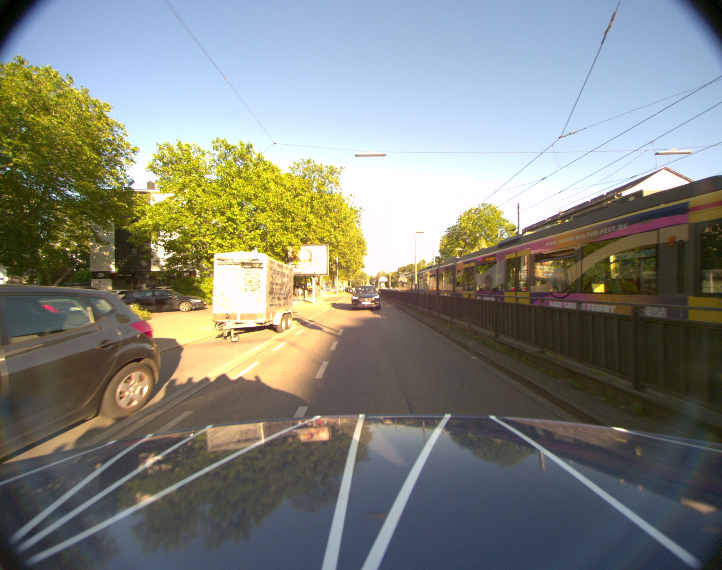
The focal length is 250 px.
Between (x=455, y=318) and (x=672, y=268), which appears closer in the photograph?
(x=672, y=268)

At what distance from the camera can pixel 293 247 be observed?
834 inches

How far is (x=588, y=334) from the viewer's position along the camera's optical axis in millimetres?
3282

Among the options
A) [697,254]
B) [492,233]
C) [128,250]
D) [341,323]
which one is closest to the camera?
[697,254]

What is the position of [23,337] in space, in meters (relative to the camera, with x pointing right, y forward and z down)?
(-3.61, 2.70, 0.53)

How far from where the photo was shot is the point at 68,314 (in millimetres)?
2682

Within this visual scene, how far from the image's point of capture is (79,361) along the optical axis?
2.60 metres

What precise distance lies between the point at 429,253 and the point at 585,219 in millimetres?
41688

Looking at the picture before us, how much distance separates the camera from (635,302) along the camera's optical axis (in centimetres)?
514

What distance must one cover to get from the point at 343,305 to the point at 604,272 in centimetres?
1735

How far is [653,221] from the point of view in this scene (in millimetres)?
4841

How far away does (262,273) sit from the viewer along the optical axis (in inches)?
295

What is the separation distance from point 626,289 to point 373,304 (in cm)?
1200

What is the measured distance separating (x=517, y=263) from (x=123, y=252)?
3691cm

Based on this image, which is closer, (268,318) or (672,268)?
(672,268)

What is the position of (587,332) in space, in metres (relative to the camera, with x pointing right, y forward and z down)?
(2.88, 3.25, 0.57)

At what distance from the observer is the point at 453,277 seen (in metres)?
15.8

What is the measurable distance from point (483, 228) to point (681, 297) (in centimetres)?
4357

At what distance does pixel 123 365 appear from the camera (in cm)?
305

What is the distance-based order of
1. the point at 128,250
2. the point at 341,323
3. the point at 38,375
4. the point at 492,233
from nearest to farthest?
the point at 38,375 < the point at 341,323 < the point at 128,250 < the point at 492,233

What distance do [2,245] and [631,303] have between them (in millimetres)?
35000

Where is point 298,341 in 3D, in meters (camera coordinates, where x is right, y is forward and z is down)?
(-2.01, 8.01, 1.69)

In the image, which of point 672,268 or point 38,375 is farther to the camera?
point 672,268
